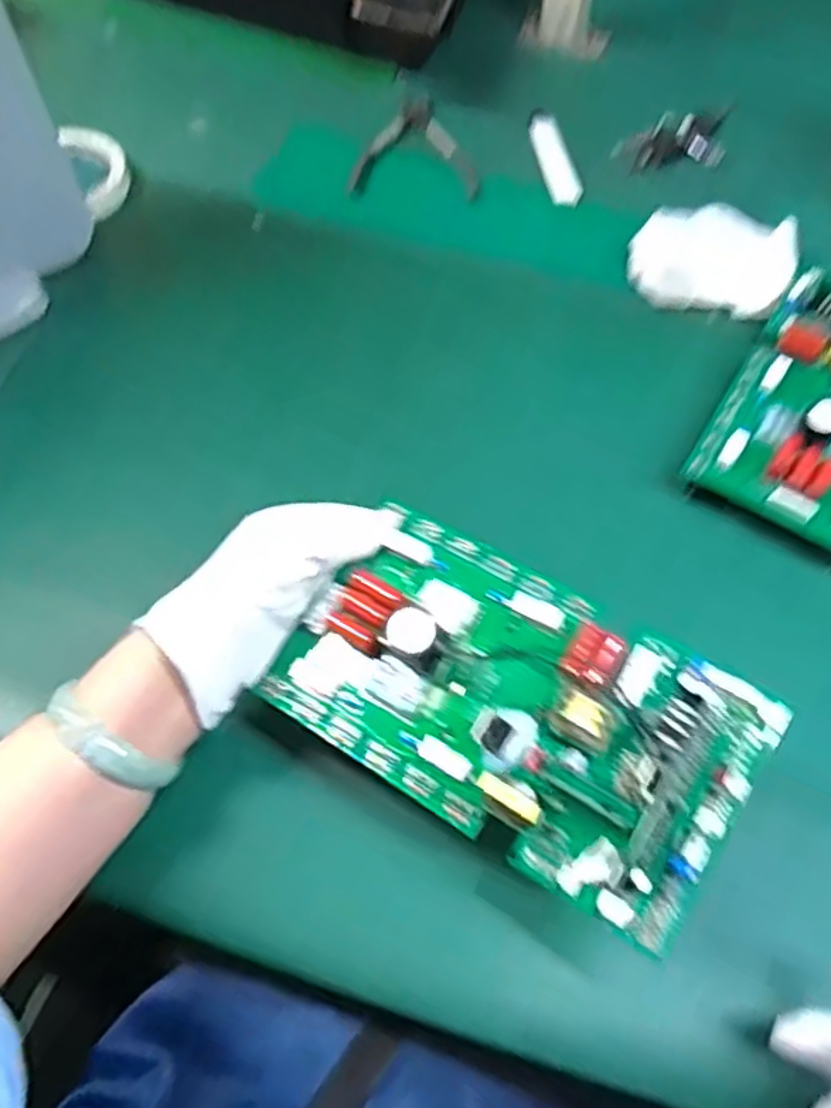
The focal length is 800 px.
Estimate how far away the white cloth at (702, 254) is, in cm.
65.6
